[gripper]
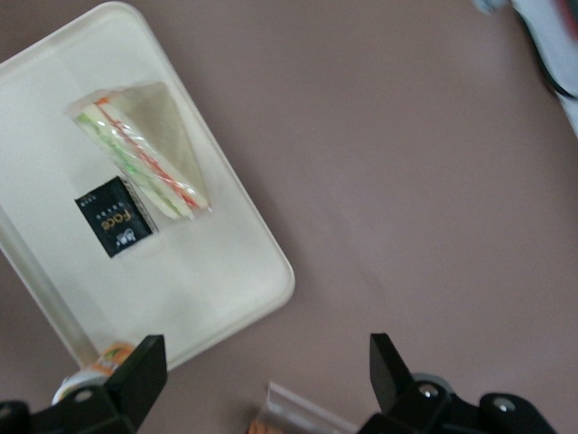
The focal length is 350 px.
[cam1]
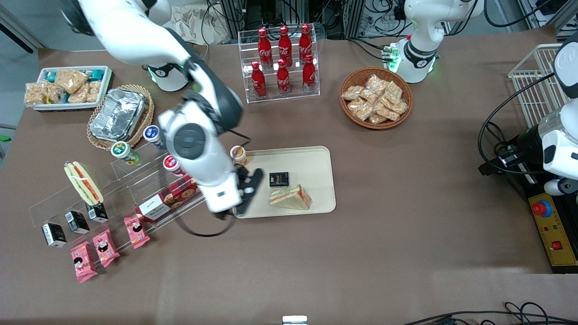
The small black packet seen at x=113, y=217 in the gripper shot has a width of 0.06 metres.
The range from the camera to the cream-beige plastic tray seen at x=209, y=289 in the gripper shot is 0.40 metres.
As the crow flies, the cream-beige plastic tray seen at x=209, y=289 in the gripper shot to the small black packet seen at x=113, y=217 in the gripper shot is 0.13 metres.
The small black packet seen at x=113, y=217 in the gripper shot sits 0.37 metres from the camera.
